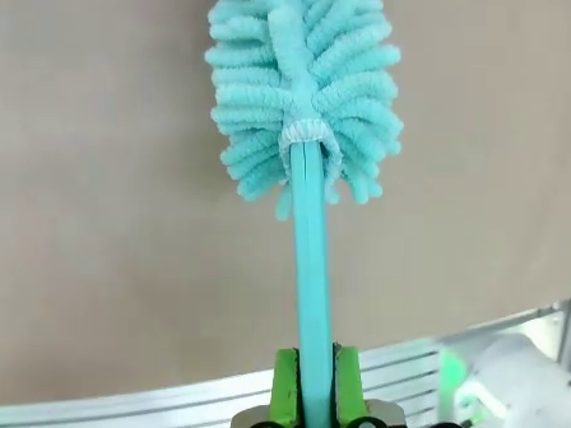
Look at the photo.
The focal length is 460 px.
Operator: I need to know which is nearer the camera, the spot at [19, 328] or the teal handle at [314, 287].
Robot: the teal handle at [314, 287]
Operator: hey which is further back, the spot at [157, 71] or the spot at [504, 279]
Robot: the spot at [504, 279]
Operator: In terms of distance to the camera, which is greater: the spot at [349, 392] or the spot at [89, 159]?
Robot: the spot at [89, 159]
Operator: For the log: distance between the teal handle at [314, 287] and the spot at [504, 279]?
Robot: 0.355 metres
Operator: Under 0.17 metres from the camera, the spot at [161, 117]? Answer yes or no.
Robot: no
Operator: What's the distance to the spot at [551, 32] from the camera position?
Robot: 0.389 metres
